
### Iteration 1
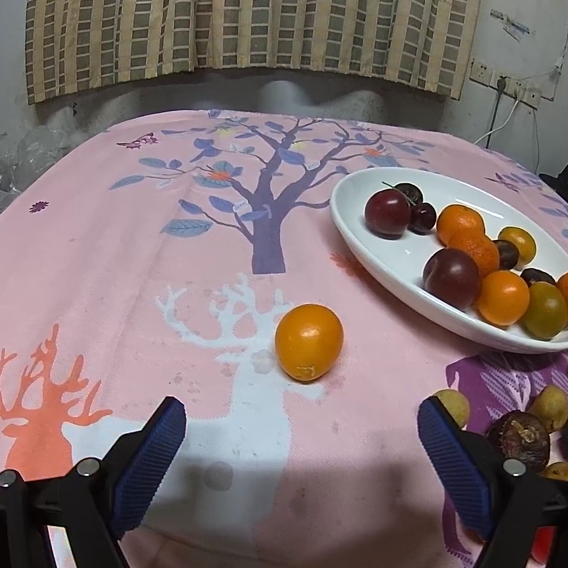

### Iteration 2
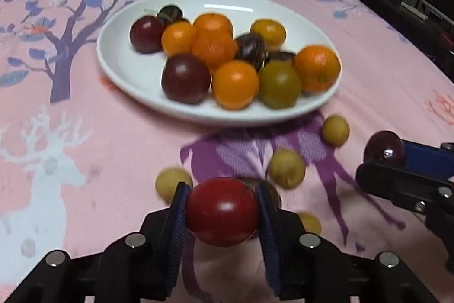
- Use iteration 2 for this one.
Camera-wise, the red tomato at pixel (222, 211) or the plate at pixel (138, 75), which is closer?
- the red tomato
